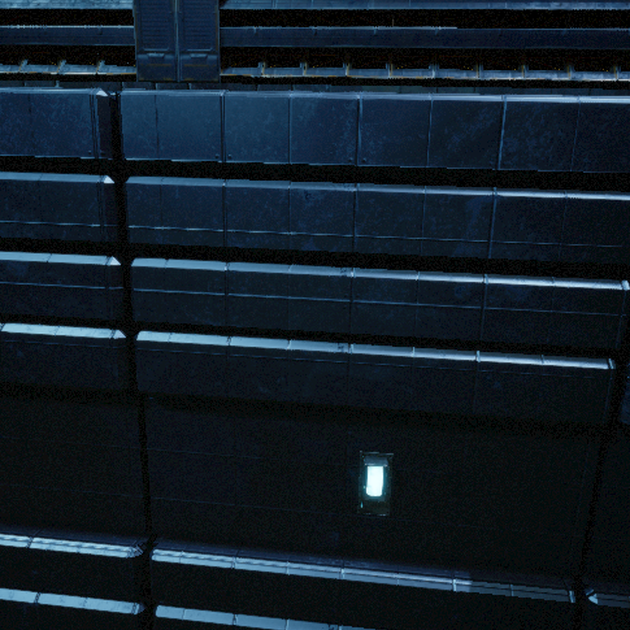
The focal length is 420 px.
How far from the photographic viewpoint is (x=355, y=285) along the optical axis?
4787 millimetres

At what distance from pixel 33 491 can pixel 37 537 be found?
667mm

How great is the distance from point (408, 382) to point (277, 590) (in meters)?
3.53

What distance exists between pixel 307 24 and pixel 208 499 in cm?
625

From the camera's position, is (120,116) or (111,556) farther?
(111,556)

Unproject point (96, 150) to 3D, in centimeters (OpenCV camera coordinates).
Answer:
(-247, -189, 497)

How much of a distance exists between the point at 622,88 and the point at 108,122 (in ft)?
19.5

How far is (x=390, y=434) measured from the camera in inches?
210

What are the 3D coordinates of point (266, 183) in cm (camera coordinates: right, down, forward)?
(-53, -150, 476)

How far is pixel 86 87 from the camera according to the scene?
526 cm

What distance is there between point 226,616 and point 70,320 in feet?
15.3

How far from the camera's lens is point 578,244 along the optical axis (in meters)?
4.28

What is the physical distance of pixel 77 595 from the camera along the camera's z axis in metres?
6.58

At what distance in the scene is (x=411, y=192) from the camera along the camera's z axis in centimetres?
446

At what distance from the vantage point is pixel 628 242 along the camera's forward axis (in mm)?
4183

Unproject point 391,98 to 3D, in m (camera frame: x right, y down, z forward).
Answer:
(0.83, -2.30, 4.31)

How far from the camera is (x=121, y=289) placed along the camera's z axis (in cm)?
537

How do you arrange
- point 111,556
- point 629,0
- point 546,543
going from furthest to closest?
1. point 111,556
2. point 546,543
3. point 629,0

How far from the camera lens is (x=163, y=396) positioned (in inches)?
227

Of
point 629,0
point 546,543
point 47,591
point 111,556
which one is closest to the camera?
point 629,0

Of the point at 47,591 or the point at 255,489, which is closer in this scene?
the point at 255,489

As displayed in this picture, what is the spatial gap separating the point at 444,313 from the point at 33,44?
5.89 m

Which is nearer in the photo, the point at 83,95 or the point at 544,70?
the point at 544,70
